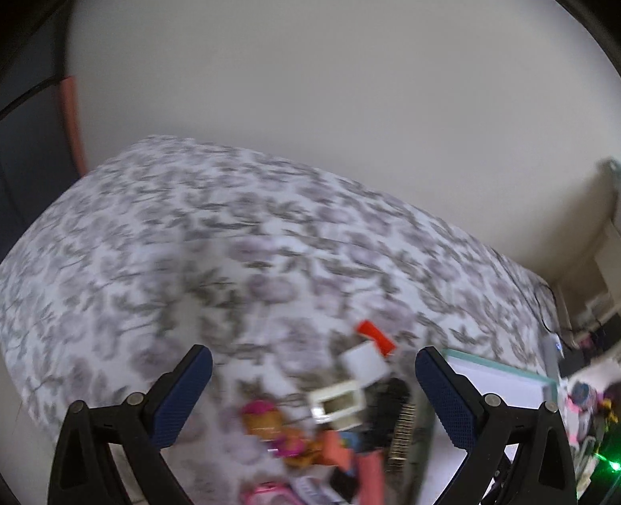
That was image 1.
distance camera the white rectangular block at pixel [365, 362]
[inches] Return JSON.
{"estimate_in": 9.1}
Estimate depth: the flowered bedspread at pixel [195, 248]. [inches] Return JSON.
{"estimate_in": 12.8}
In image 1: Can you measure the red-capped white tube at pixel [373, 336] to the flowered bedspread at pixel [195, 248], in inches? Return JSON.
{"estimate_in": 10.5}
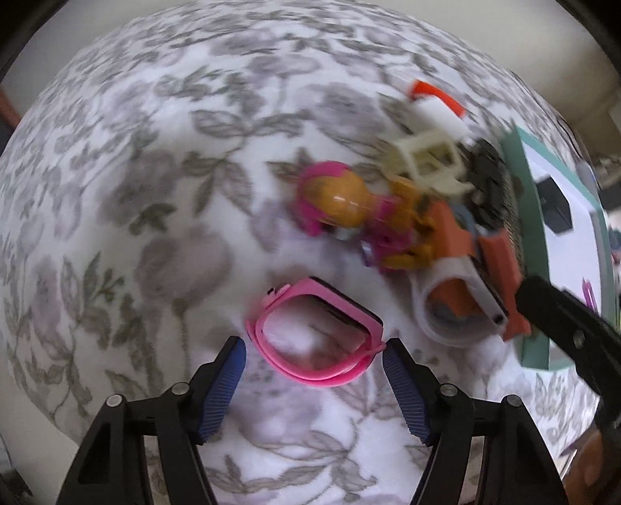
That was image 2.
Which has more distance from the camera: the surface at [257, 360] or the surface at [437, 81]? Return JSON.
{"estimate": "surface at [437, 81]"}
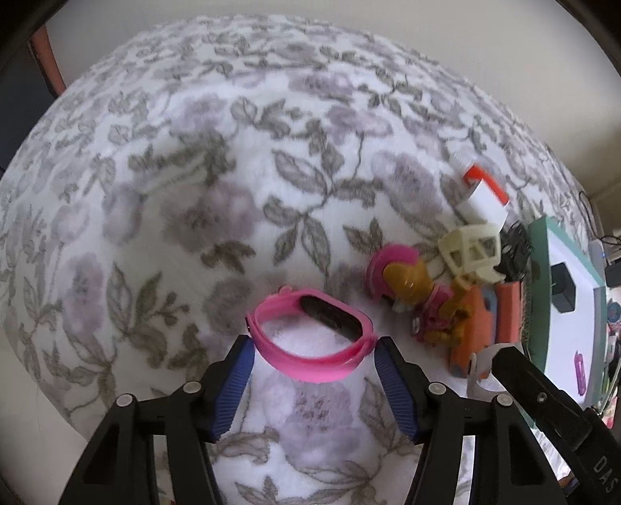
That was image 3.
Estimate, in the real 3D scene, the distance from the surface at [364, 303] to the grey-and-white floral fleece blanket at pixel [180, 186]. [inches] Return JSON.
{"estimate_in": 6.4}
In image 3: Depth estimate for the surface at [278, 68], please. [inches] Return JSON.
{"estimate_in": 9.2}
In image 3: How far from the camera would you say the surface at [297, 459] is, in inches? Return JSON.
{"estimate_in": 4.5}
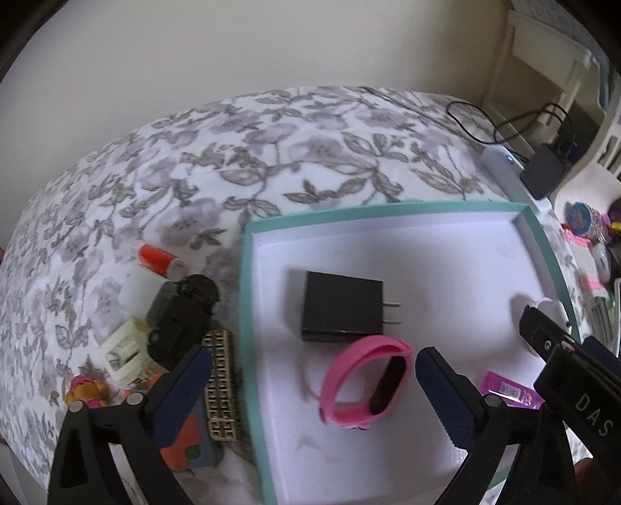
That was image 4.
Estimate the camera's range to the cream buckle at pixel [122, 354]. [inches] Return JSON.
{"estimate_in": 5.4}
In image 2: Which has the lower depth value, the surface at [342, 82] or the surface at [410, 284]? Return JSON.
{"estimate": "surface at [410, 284]"}
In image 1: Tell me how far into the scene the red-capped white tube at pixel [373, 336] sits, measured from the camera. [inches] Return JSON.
{"estimate_in": 10.1}
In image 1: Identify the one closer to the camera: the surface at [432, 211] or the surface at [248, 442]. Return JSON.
{"estimate": "surface at [248, 442]"}
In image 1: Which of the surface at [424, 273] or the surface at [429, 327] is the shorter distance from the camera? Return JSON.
{"estimate": "surface at [429, 327]"}
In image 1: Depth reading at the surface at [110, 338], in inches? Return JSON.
{"estimate_in": 8.3}
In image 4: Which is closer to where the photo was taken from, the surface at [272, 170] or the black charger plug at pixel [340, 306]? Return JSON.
{"estimate": "black charger plug at pixel [340, 306]"}
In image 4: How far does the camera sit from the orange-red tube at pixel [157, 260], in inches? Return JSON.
{"estimate_in": 7.0}
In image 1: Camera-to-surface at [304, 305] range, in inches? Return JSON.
{"estimate_in": 11.6}
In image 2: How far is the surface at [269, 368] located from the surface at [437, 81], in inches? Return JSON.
{"estimate_in": 12.0}
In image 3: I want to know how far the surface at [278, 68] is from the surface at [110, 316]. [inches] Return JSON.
{"estimate_in": 12.0}
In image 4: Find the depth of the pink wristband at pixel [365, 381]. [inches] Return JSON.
{"estimate_in": 5.7}
